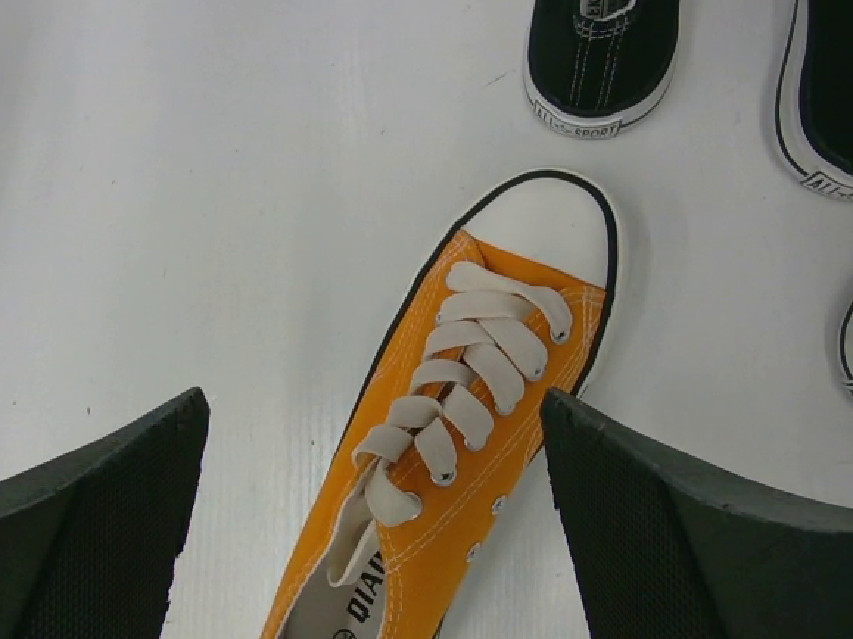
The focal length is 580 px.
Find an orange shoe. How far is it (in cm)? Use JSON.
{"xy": [501, 321], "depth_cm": 21.1}
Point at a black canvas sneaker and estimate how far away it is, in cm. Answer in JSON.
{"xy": [606, 22], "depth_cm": 19.7}
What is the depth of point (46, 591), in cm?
7.7
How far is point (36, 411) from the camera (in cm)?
32.9
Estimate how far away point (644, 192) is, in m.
0.255
